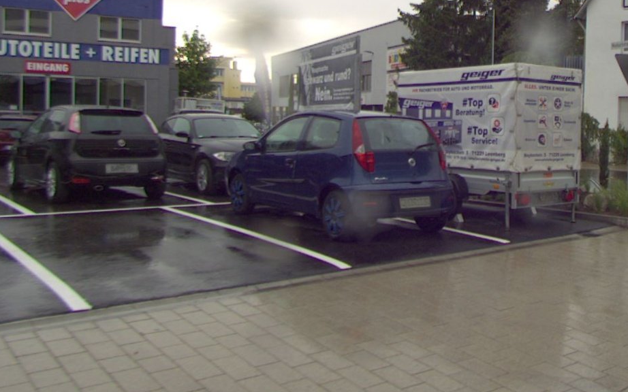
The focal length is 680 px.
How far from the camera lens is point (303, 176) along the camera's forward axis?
8234 millimetres

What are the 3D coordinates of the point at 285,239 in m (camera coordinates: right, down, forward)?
(-0.29, 0.46, 7.68)

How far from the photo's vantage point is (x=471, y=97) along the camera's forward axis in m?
9.21

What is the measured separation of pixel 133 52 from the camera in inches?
1592

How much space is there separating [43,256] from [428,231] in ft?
13.5

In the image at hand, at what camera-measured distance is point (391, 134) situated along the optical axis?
29.9ft

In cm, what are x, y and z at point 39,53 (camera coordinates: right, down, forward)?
(-1461, -754, 3907)

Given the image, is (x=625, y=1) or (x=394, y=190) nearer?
(x=394, y=190)

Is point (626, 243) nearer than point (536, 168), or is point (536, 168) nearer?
point (626, 243)

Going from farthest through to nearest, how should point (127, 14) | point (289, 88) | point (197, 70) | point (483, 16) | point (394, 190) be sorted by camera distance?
point (197, 70) > point (127, 14) > point (483, 16) > point (289, 88) > point (394, 190)

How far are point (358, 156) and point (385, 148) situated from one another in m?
0.32

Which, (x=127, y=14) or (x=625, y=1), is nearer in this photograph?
(x=625, y=1)

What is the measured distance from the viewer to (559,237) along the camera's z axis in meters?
8.07

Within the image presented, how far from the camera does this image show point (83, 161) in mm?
10622

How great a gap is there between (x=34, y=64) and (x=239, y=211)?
33253mm

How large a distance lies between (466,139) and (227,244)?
3.76 meters

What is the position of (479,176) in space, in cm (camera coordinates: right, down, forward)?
(230, -25, 919)

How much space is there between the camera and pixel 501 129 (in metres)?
8.74

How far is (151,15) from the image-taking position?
44.3 meters

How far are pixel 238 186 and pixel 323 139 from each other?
6.71 feet

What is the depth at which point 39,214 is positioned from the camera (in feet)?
31.0

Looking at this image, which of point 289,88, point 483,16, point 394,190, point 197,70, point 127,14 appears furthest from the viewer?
point 197,70

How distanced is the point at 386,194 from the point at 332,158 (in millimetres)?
791
